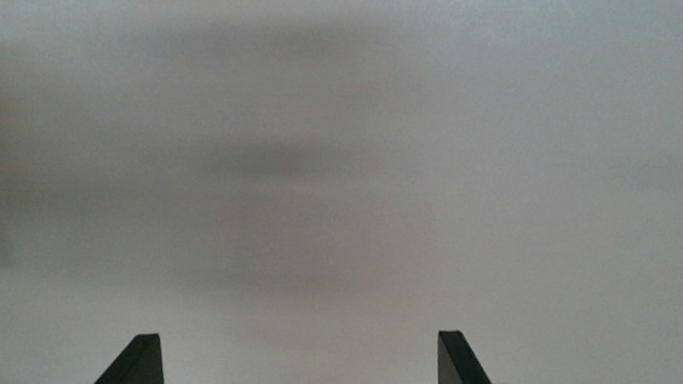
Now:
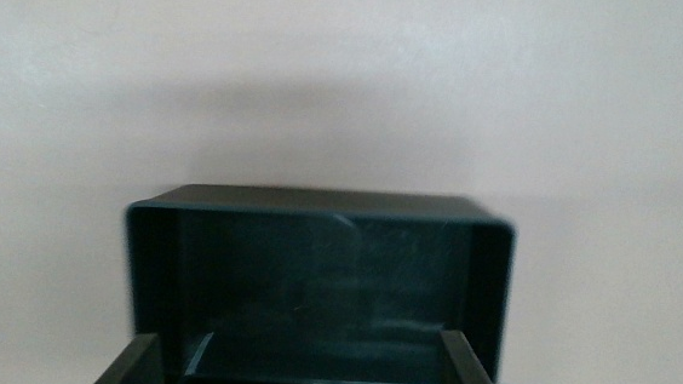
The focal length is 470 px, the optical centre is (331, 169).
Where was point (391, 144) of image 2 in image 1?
[539, 4]
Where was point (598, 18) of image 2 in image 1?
out of view
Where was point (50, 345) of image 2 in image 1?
[131, 237]
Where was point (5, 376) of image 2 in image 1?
[87, 266]
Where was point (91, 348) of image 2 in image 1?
[174, 241]
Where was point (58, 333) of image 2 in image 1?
[140, 224]
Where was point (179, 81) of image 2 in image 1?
out of view
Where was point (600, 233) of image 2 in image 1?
out of view
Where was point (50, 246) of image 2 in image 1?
[128, 128]
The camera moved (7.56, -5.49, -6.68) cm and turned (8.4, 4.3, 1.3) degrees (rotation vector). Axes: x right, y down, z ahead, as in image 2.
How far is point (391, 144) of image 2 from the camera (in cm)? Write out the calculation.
Same point in image 1: (539, 4)
Lens distortion: small
Without the rotation = (539, 4) rotated by (-8.4, -4.3, -1.3) degrees = (488, 78)
Disparity in x = 488 − 391 = 97 px
Pixels from centre = 488 − 331 = 157 px
Depth = (focal length × move right − pixels from centre × move ahead) ÷ disparity = (470 × 7.56 − 157 × (-6.68)) ÷ 97 = (3553.2 − (-1048.76)) ÷ 97 = 4601.96 ÷ 97 = 47.4 cm
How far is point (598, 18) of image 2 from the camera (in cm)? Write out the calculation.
Same point in image 1: out of view, so can't triangulate
Depth ≈ 43.3 cm
